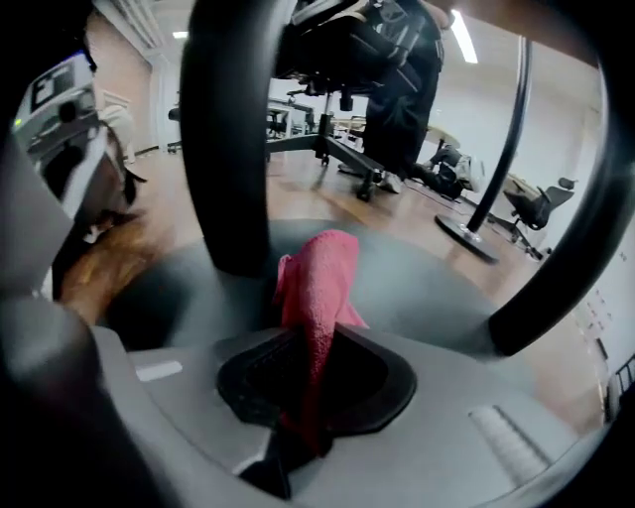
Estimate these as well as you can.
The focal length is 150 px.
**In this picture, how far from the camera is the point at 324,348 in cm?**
Approximately 8.5 cm

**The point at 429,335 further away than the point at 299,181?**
No

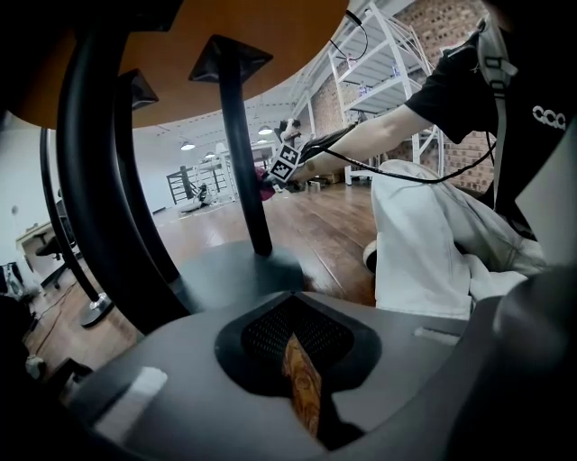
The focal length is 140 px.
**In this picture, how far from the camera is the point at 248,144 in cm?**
Approximately 39.3 cm

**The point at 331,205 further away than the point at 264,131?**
No

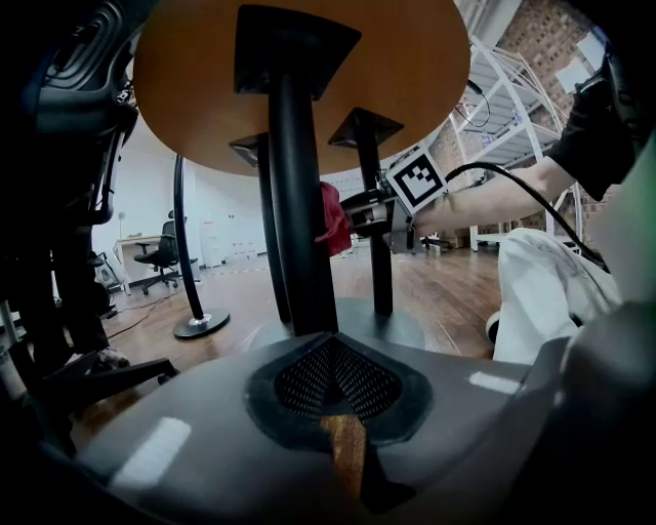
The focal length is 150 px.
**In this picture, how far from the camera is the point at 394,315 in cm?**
Approximately 55.4 cm

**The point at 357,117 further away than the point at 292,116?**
Yes

